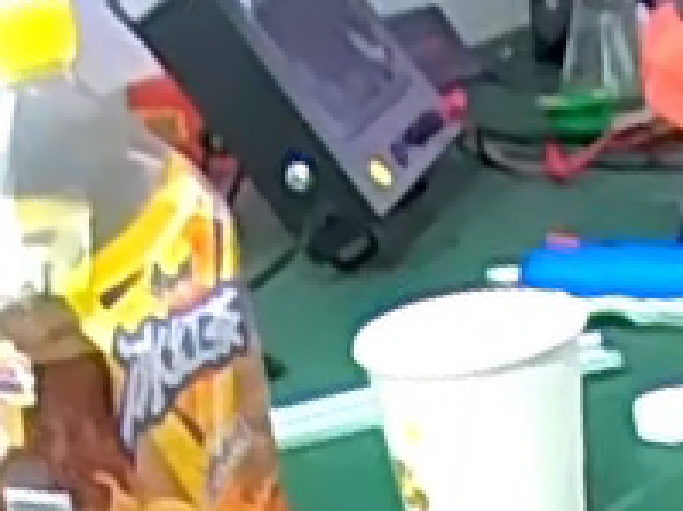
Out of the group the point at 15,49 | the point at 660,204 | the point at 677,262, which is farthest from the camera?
the point at 660,204

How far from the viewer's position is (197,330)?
0.649m

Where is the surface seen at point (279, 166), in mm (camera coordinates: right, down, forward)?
(-30, -44, 1053)

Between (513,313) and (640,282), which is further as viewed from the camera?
(640,282)

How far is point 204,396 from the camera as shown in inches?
25.67

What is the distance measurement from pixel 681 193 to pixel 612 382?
0.315 meters

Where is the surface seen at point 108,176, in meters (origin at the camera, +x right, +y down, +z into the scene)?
(-0.073, -0.025, 0.672)

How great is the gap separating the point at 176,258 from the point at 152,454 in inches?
2.34

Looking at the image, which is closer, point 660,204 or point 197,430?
point 197,430

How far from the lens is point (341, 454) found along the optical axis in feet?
2.681

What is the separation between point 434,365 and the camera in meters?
0.629

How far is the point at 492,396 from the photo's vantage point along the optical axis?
0.632m

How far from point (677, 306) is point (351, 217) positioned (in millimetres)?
232

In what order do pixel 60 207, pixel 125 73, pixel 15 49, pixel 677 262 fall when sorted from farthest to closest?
pixel 125 73
pixel 677 262
pixel 60 207
pixel 15 49

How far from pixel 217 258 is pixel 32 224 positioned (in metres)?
0.088

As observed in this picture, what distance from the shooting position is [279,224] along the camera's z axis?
1063 mm

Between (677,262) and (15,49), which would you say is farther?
(677,262)

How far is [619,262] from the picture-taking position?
0.940m

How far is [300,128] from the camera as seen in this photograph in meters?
1.070

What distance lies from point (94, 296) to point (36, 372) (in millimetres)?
27

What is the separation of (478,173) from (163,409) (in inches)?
25.40

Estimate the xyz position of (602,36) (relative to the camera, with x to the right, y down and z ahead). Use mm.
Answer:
(188, -159, 1502)

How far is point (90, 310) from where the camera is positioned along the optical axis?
0.614 m
